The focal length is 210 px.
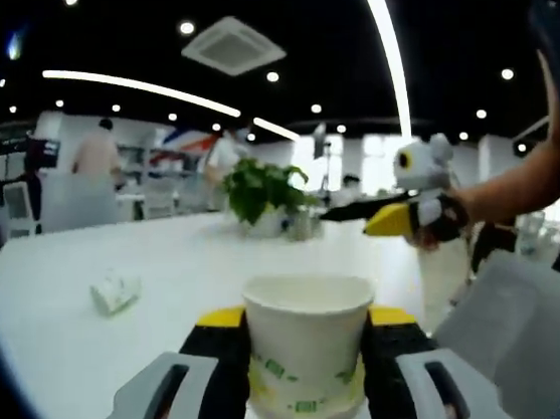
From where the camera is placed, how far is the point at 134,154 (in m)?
4.127

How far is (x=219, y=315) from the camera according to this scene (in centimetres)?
9.5

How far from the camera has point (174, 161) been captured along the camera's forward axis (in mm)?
5071

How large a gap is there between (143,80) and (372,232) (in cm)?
451.5

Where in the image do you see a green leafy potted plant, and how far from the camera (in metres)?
(260, 192), 0.745 metres

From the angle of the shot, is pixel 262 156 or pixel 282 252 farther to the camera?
pixel 262 156

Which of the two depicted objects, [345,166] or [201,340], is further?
[345,166]

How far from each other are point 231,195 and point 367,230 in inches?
27.73

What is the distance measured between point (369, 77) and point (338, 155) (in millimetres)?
2786

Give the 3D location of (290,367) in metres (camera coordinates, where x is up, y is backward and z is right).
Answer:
(-0.072, -0.079, 0.003)

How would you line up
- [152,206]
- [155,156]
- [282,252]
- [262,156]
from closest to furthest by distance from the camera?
[282,252] < [152,206] < [155,156] < [262,156]

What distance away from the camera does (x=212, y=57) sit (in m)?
2.023

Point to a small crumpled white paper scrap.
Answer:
(115,291)

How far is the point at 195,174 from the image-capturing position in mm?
5230

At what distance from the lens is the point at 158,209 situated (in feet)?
8.586

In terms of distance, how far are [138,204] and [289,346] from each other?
298.8 centimetres

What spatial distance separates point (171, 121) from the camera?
488.3 cm

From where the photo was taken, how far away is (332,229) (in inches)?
40.85

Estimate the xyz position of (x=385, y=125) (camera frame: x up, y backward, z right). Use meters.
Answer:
(2.288, -4.899, 2.760)
